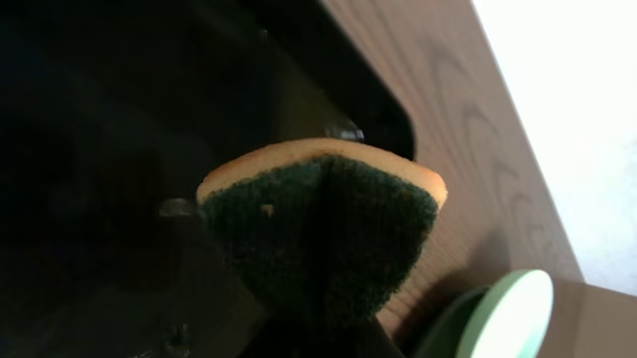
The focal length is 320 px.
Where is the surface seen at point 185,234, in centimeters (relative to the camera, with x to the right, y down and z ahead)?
(-6.2, 2.5, 14.7)

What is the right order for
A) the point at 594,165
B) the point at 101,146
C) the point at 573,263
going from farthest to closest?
1. the point at 573,263
2. the point at 594,165
3. the point at 101,146

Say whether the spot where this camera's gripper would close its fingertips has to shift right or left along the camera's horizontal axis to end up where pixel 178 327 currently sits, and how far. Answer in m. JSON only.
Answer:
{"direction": "left", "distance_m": 0.065}

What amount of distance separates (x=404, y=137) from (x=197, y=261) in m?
0.13

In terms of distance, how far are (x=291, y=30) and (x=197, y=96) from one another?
0.188ft

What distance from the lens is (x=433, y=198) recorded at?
6.8 centimetres

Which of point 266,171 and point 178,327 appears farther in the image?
point 178,327

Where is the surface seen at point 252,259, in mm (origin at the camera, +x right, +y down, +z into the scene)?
(-15, 17, 69)

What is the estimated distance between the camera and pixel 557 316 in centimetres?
74.8

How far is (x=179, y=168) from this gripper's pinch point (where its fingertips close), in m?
0.09

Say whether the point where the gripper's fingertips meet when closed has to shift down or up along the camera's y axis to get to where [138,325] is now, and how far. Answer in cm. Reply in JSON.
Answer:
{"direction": "down", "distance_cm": 2.9}

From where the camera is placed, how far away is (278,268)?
0.07 m

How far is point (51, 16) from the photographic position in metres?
0.11

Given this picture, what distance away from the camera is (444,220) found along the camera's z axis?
32.3 centimetres

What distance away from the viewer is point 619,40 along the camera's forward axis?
0.30m

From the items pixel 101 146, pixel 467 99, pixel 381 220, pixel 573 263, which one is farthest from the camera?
pixel 573 263

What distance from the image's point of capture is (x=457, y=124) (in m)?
0.33

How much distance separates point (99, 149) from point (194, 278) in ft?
0.23

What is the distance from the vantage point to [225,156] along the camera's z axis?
0.16 meters

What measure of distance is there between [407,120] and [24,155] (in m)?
0.17

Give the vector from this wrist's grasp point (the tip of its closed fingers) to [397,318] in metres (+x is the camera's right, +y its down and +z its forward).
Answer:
(0.067, 0.087, 0.184)

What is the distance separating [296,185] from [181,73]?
0.344 feet

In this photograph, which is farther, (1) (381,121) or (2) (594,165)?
(2) (594,165)

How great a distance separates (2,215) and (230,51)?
10.8 centimetres

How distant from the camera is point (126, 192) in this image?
5.13 inches

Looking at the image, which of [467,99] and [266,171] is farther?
[467,99]

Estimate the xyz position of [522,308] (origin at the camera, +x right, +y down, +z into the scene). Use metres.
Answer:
(0.257, 0.165, 0.410)
